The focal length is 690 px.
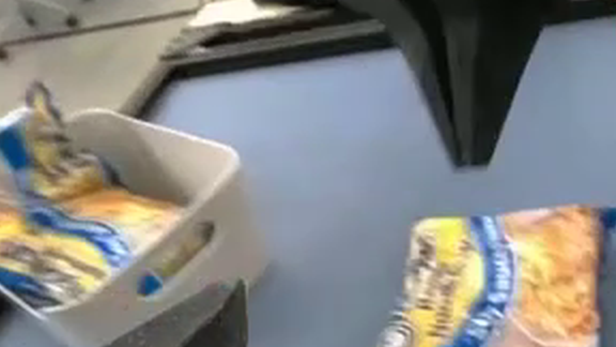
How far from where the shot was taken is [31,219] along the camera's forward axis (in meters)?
0.459

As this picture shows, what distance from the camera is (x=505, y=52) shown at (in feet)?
0.766

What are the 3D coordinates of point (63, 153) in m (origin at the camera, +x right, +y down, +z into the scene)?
(-0.168, -0.014, 0.497)

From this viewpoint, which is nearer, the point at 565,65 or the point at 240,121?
the point at 565,65

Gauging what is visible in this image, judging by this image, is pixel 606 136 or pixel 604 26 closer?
pixel 606 136

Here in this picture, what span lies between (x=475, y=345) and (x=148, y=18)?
133.70 inches

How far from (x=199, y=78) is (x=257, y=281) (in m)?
0.322

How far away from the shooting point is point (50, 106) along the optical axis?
495 mm

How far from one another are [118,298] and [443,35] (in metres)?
0.226

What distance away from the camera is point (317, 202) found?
48.8 centimetres

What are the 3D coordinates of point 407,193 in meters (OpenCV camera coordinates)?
(0.067, 0.014, 0.461)

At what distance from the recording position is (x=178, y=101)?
0.682 m

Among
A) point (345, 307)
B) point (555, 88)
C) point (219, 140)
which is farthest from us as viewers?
point (219, 140)

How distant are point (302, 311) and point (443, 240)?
9.9 cm

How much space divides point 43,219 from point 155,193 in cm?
8.0

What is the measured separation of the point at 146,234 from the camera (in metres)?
0.433

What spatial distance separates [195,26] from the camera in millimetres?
786

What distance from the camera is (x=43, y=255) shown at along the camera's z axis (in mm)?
428

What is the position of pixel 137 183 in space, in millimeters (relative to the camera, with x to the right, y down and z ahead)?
(-121, 7, 515)

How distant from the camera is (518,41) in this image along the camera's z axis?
235 mm

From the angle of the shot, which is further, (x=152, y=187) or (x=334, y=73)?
(x=334, y=73)

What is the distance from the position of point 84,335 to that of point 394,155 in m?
0.243

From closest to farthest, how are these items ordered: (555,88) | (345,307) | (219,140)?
(345,307), (555,88), (219,140)
